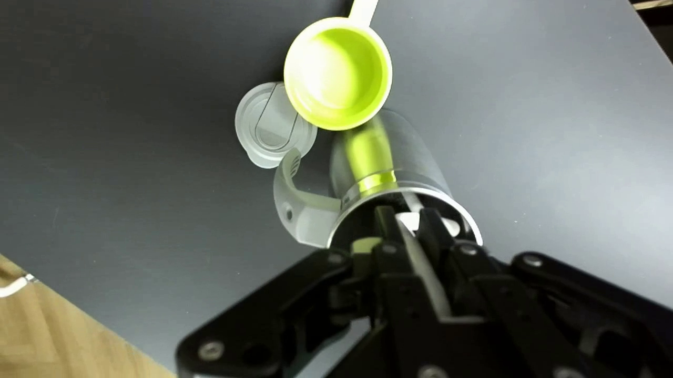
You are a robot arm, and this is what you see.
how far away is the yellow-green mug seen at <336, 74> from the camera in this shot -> 0.383 m
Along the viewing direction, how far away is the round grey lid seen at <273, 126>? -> 0.403 m
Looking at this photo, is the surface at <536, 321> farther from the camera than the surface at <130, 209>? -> no
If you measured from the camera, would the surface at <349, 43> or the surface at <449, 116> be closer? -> the surface at <349, 43>
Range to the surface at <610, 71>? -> 0.386 m
